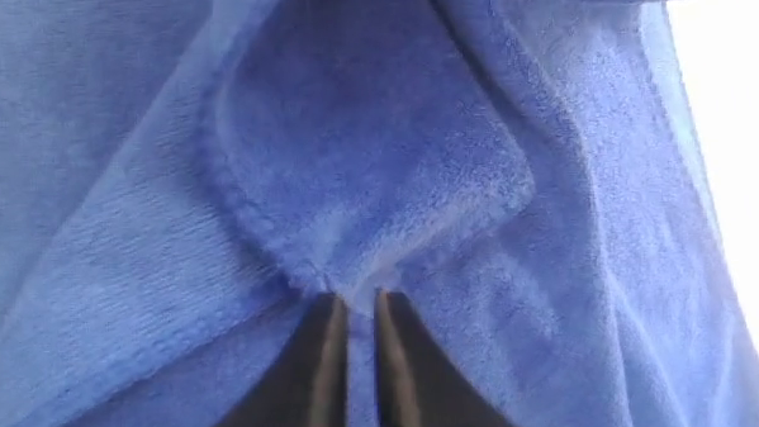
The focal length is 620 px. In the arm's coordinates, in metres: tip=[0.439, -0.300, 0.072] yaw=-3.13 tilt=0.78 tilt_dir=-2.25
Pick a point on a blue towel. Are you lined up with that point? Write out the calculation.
Blue towel: at (231, 105)
Going straight down, the gripper lands at: (277, 332)
Offset right in the image ≈ -0.013 m
Offset up in the image ≈ 0.055 m
Image right, in the arm's axes = (cos(yaw), sin(yaw)) = (cos(-3.13), sin(-3.13)) = (-1.000, -0.012)
Image up, in the arm's axes = (-sin(yaw), cos(yaw)) = (0.012, -1.000)
Move = offset right × image right + offset up × image up = -0.013 × (-1.000, -0.012) + 0.055 × (0.012, -1.000) = (0.014, -0.055) m
Goal = tip + move = (0.439, -0.300) + (0.014, -0.055) = (0.453, -0.355) m
Distance to move = √(0.014² + (-0.055)²) = 0.057 m
Lined up (within 0.02 m)? 0.057 ≥ 0.02, so no
